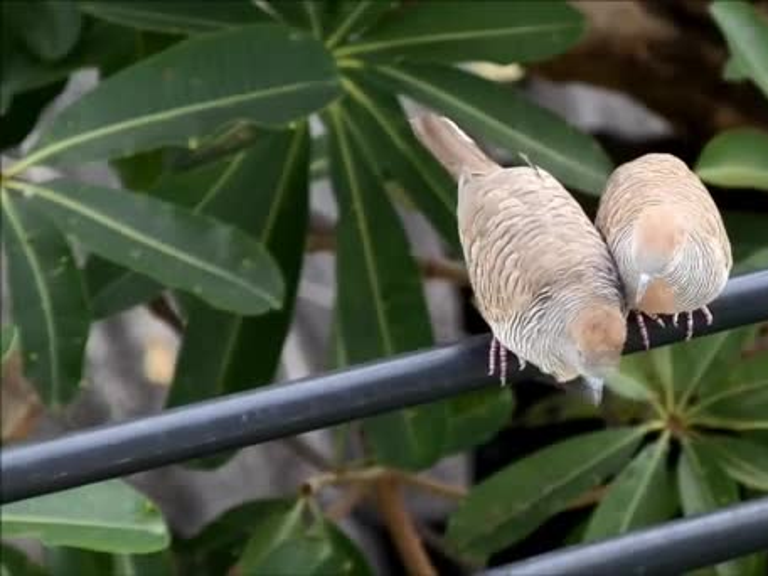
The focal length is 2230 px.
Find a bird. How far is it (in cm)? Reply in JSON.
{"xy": [531, 263], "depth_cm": 97.6}
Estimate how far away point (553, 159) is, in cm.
137.9
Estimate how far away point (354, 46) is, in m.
1.401
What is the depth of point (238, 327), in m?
1.398
